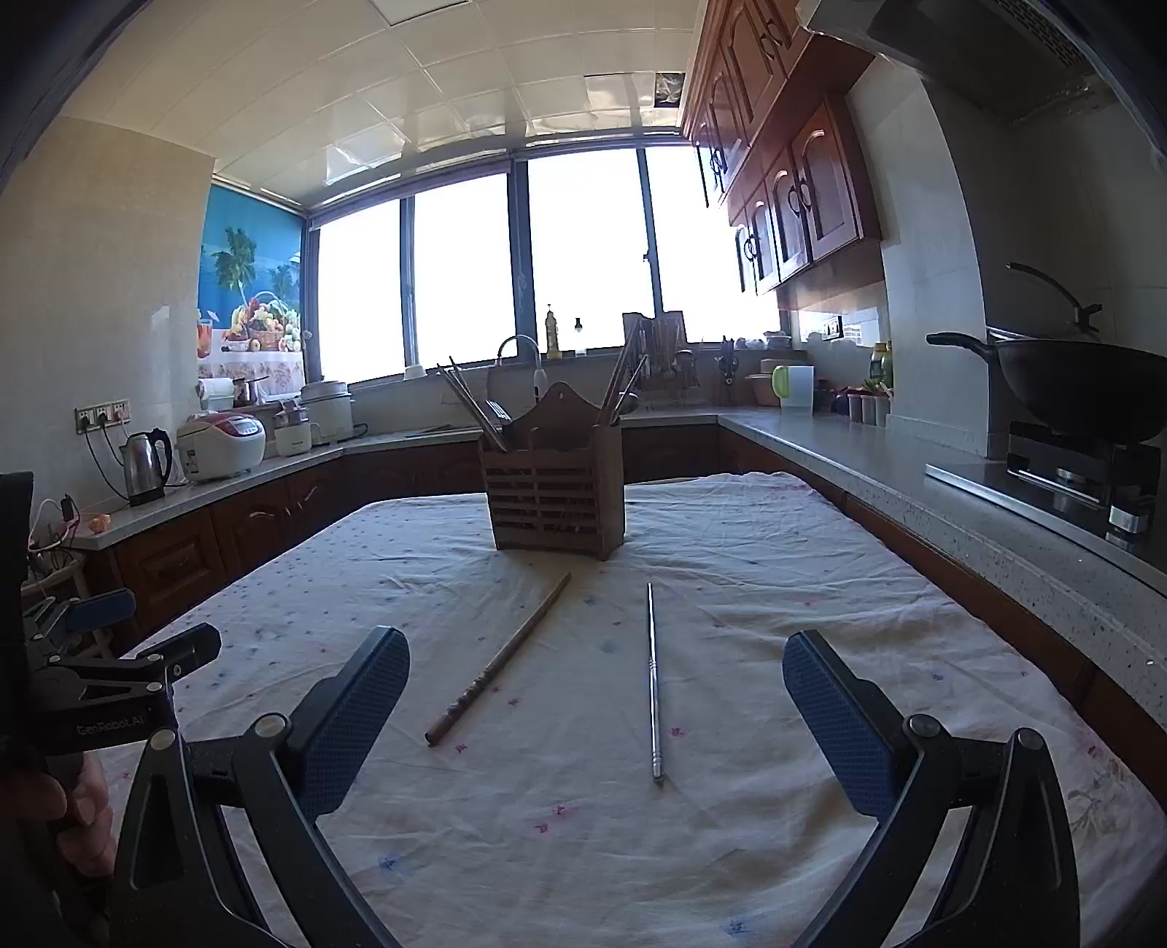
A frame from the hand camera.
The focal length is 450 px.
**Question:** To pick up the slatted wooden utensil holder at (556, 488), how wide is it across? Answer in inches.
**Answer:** About 6.2 inches, judging by the image.

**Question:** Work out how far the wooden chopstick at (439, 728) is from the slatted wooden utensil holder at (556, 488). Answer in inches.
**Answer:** I get 11.5 inches.

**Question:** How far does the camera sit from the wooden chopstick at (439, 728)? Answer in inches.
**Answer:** Estimated at 8.8 inches.

